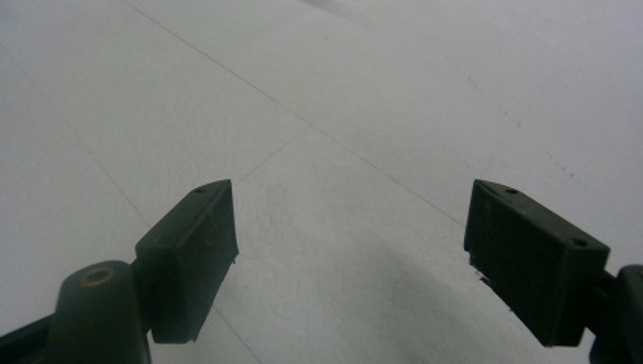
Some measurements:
**Question:** the depth at the surface at <78, 21>? Use mm.
**Answer:** ~256 millimetres.

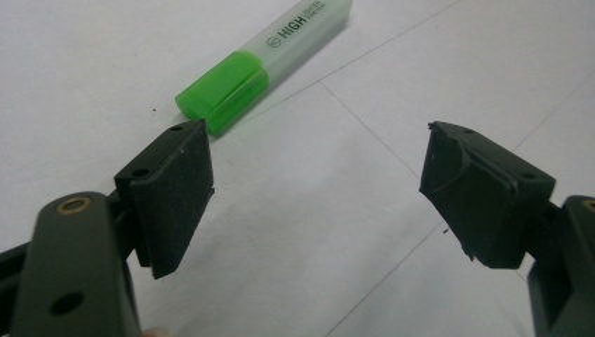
**Question:** the depth at the surface at <126, 162>? Use mm.
**Answer:** ~132 millimetres.

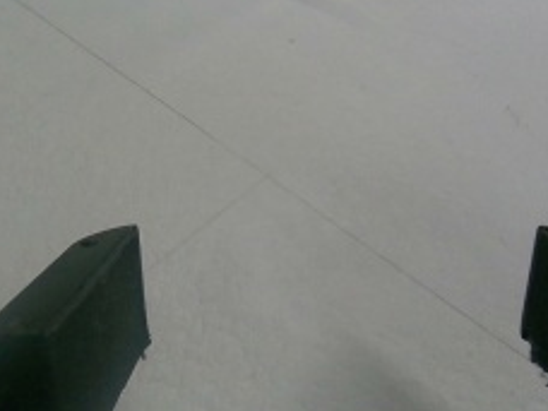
**Question:** the depth at the surface at <130, 200>? Use mm.
**Answer:** ~184 millimetres.

